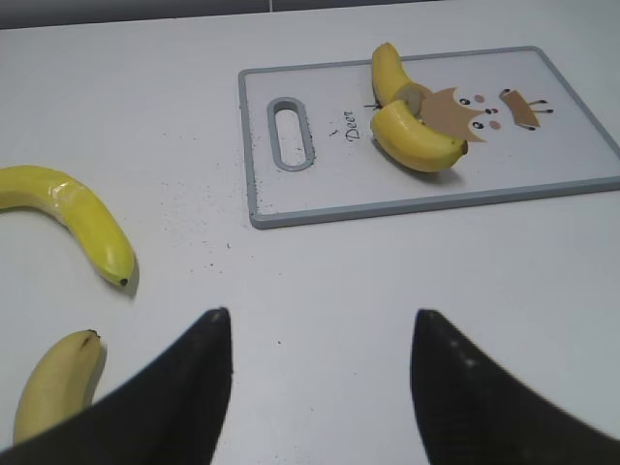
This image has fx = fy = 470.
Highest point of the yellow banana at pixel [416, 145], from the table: 0.046m
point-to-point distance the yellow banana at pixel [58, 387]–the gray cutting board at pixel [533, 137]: 0.447m
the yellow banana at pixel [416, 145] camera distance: 0.416m
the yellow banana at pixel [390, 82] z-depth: 0.470m
